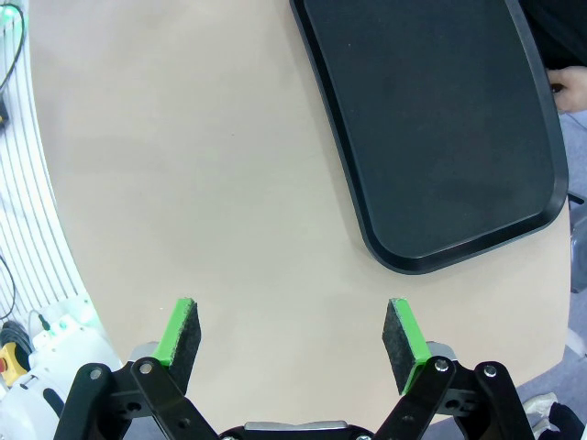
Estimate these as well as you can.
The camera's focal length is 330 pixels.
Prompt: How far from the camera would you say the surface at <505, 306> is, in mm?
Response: 342mm

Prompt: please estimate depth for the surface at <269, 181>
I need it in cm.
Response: 31.9cm

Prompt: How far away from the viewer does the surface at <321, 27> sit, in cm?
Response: 28.4cm

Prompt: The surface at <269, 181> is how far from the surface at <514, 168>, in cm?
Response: 26.6cm

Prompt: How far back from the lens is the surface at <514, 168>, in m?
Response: 0.306m

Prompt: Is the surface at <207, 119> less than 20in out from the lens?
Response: yes

